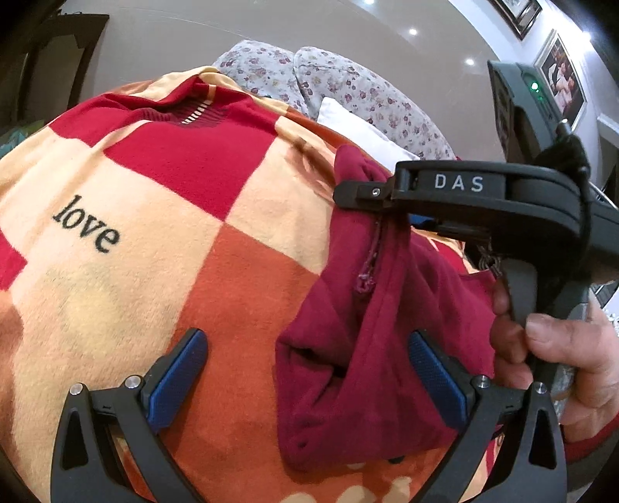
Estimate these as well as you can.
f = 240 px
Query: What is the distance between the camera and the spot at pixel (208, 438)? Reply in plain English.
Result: The picture puts the spot at pixel (208, 438) at a depth of 3.1 inches.
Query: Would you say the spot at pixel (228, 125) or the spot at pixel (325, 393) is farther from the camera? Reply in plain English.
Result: Between the spot at pixel (228, 125) and the spot at pixel (325, 393), the more distant from the lens is the spot at pixel (228, 125).
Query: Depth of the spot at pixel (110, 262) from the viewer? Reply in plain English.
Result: Relative to the camera, the spot at pixel (110, 262) sits at a depth of 3.6 inches.
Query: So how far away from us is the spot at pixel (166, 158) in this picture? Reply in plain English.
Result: As far as I can tell, the spot at pixel (166, 158) is 5.8 inches from the camera.
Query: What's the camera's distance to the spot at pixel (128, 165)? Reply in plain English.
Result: Measured from the camera, the spot at pixel (128, 165) is 5.0 inches away.
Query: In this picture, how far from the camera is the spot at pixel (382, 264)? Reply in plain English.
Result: The distance between the lens and the spot at pixel (382, 264) is 4.9 inches.
